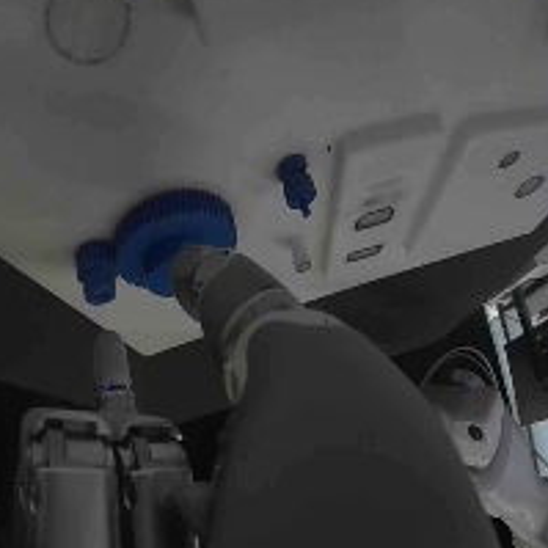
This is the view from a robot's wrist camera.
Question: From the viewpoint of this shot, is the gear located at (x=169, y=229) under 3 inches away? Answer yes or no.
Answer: No.

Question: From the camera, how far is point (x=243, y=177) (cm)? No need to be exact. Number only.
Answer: 17

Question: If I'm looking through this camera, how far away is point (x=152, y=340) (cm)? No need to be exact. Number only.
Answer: 29

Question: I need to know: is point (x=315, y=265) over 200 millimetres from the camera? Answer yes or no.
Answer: Yes.

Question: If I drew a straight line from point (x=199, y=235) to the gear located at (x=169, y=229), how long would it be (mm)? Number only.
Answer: 15

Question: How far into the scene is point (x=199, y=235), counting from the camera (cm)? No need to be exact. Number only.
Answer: 17

